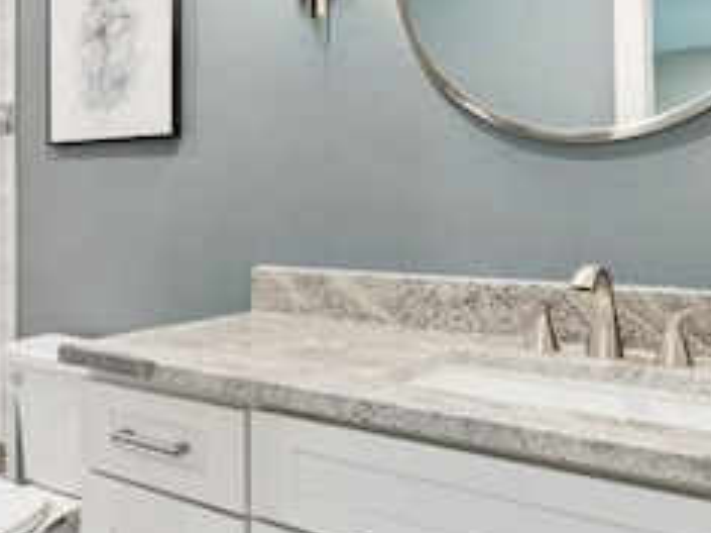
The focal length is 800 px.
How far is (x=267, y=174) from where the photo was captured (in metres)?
1.86

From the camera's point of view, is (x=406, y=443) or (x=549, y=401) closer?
(x=406, y=443)

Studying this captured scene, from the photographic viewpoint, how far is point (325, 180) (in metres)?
1.78

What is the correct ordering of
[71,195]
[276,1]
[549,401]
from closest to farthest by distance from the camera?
1. [549,401]
2. [276,1]
3. [71,195]

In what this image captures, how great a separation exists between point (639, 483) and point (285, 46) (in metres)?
1.24

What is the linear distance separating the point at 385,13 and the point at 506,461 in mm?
1030

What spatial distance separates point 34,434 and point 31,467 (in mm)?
86

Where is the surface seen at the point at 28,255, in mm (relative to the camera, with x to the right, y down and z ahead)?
(-999, -35, 2328)

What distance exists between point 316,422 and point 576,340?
1.88 ft

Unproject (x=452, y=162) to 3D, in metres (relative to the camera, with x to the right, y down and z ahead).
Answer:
(0.18, -0.21, 1.62)

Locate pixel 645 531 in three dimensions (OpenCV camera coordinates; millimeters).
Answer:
(293, 271, 911)

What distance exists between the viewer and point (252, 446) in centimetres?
118

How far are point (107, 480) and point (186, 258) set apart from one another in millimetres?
756

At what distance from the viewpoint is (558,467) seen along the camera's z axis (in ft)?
3.16

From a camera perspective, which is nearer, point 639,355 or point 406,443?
point 406,443

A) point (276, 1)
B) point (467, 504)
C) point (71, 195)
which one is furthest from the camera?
point (71, 195)

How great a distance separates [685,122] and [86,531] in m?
1.23

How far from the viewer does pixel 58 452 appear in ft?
6.33

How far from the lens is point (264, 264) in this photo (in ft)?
6.10

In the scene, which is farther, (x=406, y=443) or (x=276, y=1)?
(x=276, y=1)

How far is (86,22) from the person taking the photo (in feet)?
6.94

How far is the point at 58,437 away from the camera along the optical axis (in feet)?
6.33

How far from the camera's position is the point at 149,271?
2.07 m
